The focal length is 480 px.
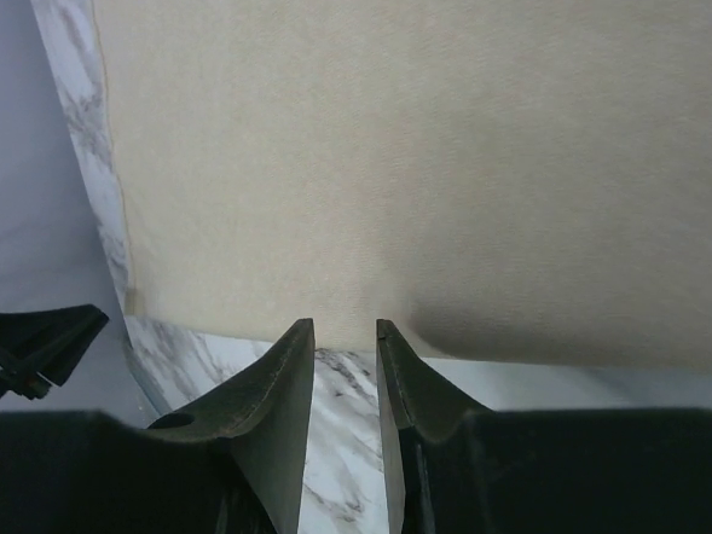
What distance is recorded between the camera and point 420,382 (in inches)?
3.67

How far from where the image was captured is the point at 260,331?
0.293 metres

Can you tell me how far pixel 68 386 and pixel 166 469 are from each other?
2.642 feet

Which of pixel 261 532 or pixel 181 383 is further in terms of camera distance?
pixel 181 383

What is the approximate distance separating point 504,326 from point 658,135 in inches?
2.71

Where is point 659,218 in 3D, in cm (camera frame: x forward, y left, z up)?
(10.3, -6.7, 1.1)

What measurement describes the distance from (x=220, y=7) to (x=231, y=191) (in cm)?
9.0

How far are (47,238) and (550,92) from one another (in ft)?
2.145

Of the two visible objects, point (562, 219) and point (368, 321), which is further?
point (368, 321)

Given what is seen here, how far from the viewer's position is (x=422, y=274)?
16.6 centimetres

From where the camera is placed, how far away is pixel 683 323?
0.107 metres

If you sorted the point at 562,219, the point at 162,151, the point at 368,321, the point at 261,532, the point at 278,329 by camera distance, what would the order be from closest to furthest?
1. the point at 261,532
2. the point at 562,219
3. the point at 368,321
4. the point at 278,329
5. the point at 162,151

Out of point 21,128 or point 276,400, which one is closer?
point 276,400

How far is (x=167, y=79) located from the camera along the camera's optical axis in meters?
0.278

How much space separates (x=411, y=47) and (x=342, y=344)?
13.4cm

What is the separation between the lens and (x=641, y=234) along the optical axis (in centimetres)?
10.7

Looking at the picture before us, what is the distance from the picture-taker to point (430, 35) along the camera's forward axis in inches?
5.19

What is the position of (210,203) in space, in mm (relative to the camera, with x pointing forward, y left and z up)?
(288, 88, 38)

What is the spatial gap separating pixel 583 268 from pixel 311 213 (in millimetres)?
118

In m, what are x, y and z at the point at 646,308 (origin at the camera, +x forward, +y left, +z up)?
(0.112, -0.069, -0.010)

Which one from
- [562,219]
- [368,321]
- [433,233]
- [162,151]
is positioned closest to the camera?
[562,219]

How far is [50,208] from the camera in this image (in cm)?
58.7

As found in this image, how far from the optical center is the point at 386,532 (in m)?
0.262
